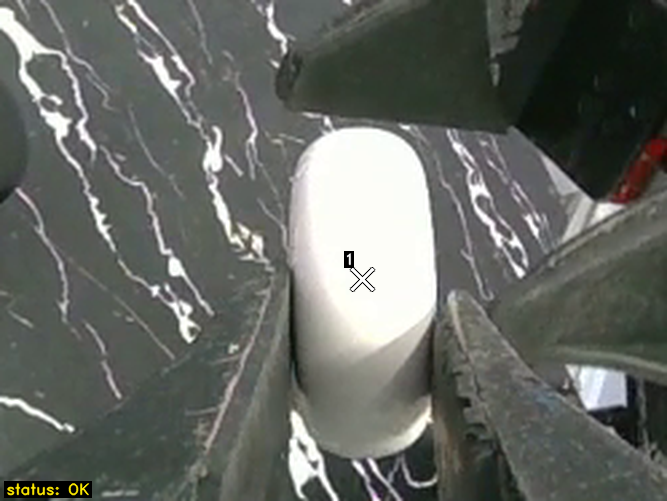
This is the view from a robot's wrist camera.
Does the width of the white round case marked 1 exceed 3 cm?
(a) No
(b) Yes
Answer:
a
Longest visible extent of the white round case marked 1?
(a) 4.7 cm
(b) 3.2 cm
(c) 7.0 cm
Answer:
a
